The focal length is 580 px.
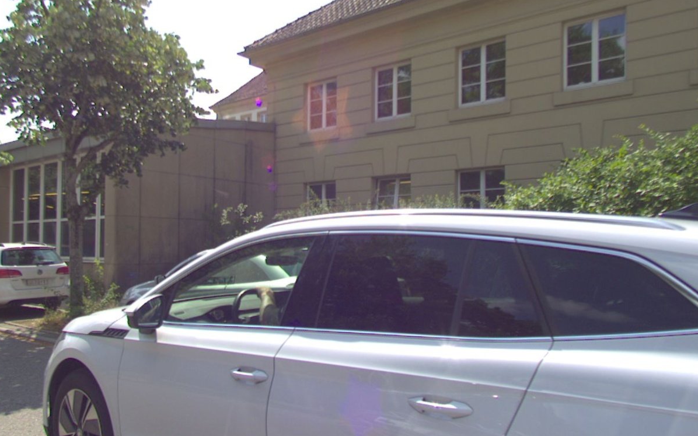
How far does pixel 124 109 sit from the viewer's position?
968 centimetres

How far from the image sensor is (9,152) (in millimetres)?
18228

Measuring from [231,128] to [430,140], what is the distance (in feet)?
19.8

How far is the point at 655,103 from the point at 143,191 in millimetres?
12085

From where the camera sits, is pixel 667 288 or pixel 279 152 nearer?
pixel 667 288

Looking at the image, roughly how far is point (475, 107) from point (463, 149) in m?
1.06

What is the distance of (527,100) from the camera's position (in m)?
14.6

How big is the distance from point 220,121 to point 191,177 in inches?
80.2

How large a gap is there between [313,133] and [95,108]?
9.29 metres

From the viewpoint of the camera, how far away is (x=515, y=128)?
580 inches

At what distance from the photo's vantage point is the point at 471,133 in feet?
50.4

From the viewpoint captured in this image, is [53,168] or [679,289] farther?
[53,168]

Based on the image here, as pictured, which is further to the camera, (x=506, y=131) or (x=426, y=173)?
(x=426, y=173)

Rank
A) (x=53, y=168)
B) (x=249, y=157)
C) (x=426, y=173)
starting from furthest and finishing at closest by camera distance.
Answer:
(x=53, y=168) > (x=249, y=157) > (x=426, y=173)

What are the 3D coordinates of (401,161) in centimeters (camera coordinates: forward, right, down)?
(1653, 142, -151)

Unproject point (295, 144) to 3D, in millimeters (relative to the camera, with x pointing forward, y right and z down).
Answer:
(18824, -1753, -2311)

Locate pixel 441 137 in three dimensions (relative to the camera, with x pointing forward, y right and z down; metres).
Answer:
(15.85, 2.39, -2.05)

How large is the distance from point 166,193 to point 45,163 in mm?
5212

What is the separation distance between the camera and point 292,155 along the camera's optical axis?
18870 millimetres

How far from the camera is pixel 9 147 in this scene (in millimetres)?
18067

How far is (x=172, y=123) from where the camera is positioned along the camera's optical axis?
1089cm

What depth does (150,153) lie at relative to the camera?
32.9 ft

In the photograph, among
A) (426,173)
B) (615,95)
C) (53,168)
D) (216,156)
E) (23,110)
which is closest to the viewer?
(23,110)
